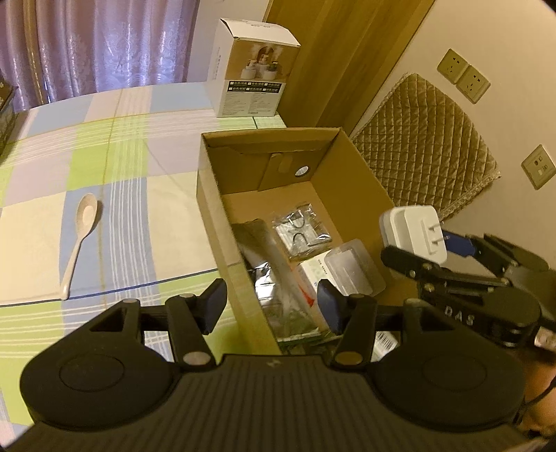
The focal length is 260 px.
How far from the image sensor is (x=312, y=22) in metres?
0.492

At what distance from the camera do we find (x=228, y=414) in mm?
42

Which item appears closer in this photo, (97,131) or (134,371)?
(134,371)

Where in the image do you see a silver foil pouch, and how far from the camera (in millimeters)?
[265,278], 274 millimeters

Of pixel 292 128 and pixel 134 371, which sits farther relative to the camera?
pixel 292 128

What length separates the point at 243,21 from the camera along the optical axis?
0.390 meters

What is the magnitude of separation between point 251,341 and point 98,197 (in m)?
0.304

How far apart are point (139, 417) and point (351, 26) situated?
784 millimetres

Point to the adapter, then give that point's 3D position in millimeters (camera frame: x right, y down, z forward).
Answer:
(415, 230), at (117, 6, 193)

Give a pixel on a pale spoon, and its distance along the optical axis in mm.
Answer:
(80, 236), 290 mm

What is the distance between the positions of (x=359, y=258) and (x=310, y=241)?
0.075 meters

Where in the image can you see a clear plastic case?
(350, 267)

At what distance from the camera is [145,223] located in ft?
1.109

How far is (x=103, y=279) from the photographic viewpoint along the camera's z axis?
27.9 centimetres

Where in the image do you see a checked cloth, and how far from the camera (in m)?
(103, 146), 0.376 m

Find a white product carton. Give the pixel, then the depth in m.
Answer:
[252,70], 0.416 m

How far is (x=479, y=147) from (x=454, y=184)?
0.130 metres

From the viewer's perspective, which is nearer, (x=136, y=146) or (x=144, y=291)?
(x=144, y=291)

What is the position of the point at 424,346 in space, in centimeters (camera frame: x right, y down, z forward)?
(4.3, 3.5, 5.9)

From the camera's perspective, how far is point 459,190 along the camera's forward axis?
0.560m

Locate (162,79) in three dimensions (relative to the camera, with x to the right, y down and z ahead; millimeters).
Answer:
(-639, -819, 1216)

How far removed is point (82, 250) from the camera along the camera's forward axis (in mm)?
285

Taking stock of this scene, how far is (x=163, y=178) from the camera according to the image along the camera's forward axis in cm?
38.4
